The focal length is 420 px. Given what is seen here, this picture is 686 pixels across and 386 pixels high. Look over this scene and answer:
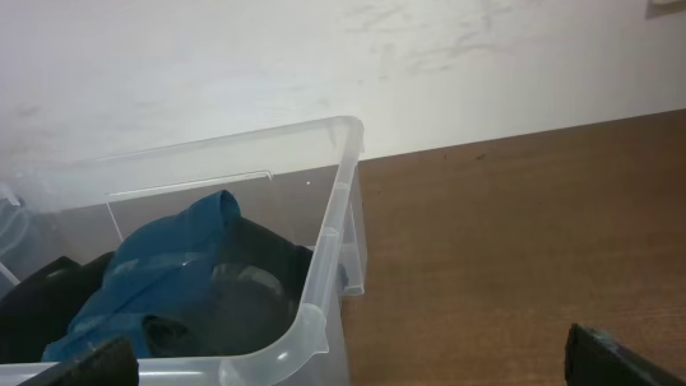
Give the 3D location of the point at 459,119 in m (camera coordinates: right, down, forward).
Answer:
(0.168, -0.107, 0.605)

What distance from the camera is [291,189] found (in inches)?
16.31

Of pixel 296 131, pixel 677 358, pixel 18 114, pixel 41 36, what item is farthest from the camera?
pixel 18 114

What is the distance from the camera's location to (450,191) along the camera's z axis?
1.657 ft

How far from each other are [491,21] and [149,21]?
1.499 ft

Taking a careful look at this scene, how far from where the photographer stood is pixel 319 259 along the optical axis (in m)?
0.200

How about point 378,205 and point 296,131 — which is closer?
point 296,131

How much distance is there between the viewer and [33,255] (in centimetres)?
43.3

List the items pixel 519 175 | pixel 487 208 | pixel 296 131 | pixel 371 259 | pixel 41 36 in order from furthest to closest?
pixel 41 36, pixel 519 175, pixel 487 208, pixel 371 259, pixel 296 131

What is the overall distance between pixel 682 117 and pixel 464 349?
49.4cm

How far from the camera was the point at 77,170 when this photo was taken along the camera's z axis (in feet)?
1.406

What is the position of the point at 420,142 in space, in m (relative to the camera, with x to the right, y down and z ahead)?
(0.115, -0.076, 0.626)

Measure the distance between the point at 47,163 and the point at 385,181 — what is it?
1.831 feet

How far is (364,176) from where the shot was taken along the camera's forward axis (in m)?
0.593

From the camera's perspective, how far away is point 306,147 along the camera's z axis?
39.3 cm

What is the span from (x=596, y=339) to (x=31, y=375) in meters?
0.203

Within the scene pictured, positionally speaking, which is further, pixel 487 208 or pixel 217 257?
pixel 487 208

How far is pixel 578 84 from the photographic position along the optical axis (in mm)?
572

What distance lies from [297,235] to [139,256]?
6.18 inches

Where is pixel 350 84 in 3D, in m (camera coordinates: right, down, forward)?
(0.010, -0.154, 0.592)

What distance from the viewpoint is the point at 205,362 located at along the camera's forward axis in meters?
0.149

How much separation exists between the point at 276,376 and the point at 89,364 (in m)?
0.085

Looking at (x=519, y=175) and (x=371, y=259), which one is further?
(x=519, y=175)
